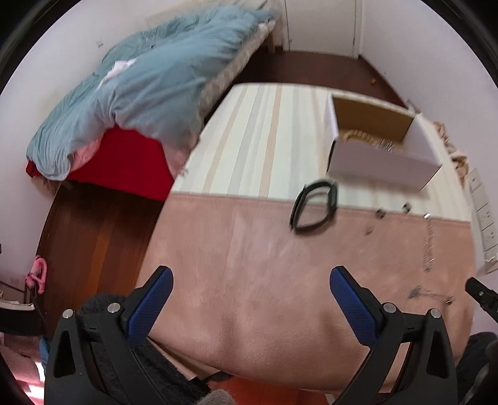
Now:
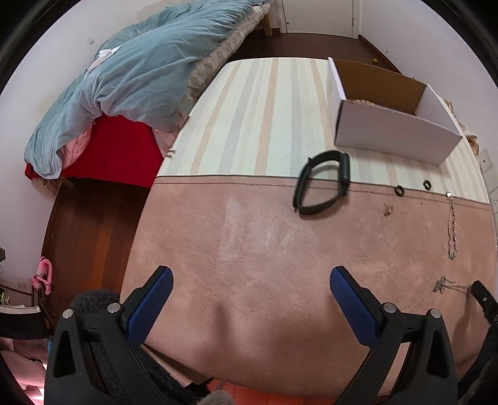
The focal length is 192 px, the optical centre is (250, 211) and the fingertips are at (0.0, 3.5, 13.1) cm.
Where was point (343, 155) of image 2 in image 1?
[333, 185]
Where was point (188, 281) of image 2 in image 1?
[200, 285]
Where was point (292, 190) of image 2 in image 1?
[290, 211]
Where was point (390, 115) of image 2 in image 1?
[375, 151]
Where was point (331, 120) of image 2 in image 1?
[326, 151]
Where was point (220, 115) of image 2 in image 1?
[229, 139]
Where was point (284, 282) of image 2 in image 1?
[281, 287]
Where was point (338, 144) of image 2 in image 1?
[330, 172]
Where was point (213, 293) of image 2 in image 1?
[221, 295]
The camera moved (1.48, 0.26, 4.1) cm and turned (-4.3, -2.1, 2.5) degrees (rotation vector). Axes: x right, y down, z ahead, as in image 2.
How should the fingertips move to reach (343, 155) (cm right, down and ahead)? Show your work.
In image 1: (333, 185)
Lens distortion: too large to triangulate
Depth by eye ~ 16.7 cm
Right of the camera ~ 9.2 cm
Down from the camera ~ -5.4 cm
Offset = (right, down, depth) - fingertips = (9.2, -5.4, 16.7) - (0.0, 3.5, 13.1) = (9.2, -8.9, 3.6) cm
Is that point where the fingertips would close? no
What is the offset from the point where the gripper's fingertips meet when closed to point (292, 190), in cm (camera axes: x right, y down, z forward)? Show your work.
In image 1: (290, 211)
Lens distortion: small
Corrected for the turn = (290, 211) rotated by (4.3, 2.1, -2.5) degrees = (297, 195)
Parallax in x = 297 - 292 = 5 px, too small to triangulate
Depth by eye ~ 19.9 cm
Right of the camera = (x - centre x) * depth / focal length = (292 - 250) * 19.9 / 192 = 4.4 cm
Down from the camera = (y - centre y) * depth / focal length = (190 - 211) * 19.9 / 192 = -2.2 cm
Offset = (right, down, depth) - fingertips = (4.4, -2.2, 19.9) - (0.0, 3.5, 13.1) = (4.4, -5.7, 6.8) cm
Is that point where the fingertips would close? no
